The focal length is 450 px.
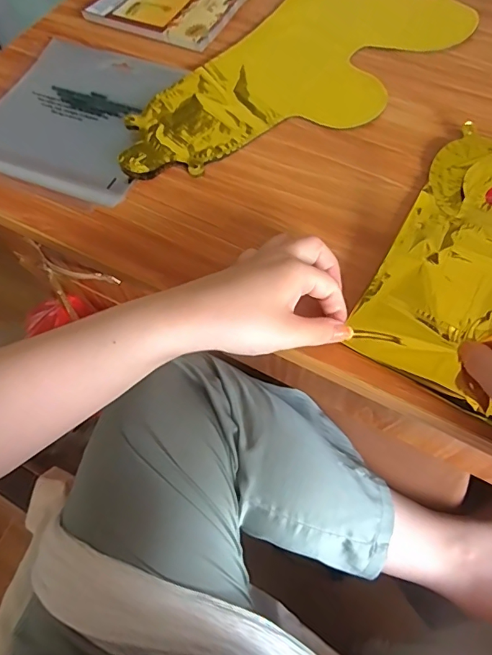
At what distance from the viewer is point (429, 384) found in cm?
32.5

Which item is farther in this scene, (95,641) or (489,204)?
(95,641)

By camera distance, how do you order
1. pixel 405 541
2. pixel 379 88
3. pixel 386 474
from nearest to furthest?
1. pixel 379 88
2. pixel 405 541
3. pixel 386 474

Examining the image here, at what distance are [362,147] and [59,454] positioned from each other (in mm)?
566

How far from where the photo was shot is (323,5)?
511mm

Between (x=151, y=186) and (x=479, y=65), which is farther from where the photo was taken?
(x=479, y=65)

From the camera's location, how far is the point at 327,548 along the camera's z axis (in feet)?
1.635

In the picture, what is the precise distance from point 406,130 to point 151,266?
11.30 inches

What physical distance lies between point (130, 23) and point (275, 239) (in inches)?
14.87

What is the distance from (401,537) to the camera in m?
0.520

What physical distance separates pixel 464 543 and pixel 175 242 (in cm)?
46.7

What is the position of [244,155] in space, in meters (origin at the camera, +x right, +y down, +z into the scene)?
(-0.001, -0.171, 0.445)

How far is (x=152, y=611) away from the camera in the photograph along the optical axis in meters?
0.419

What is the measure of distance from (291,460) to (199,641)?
0.593 ft

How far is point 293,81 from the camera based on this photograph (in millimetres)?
479

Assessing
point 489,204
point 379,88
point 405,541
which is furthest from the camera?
point 405,541

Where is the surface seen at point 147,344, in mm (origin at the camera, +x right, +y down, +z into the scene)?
(-63, 10, 296)

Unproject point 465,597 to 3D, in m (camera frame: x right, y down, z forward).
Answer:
(0.239, 0.295, 0.496)

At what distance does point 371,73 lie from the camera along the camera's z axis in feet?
1.575

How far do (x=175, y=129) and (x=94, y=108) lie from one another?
107 millimetres

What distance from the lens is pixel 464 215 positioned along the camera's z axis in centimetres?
33.2

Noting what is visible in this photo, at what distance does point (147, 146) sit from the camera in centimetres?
44.4

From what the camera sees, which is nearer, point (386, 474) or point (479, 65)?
point (479, 65)
